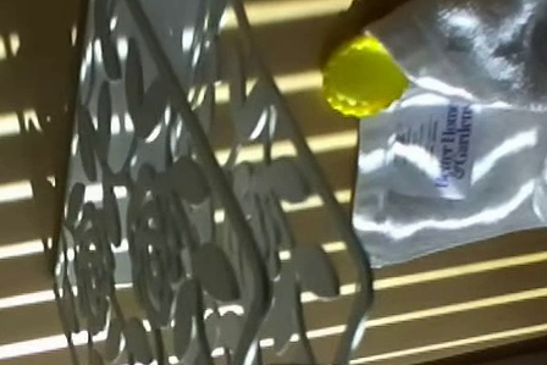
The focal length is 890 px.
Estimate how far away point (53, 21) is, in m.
0.297
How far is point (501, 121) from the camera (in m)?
0.358
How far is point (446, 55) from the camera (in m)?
0.317
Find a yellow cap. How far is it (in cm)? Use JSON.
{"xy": [363, 76], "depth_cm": 33.1}
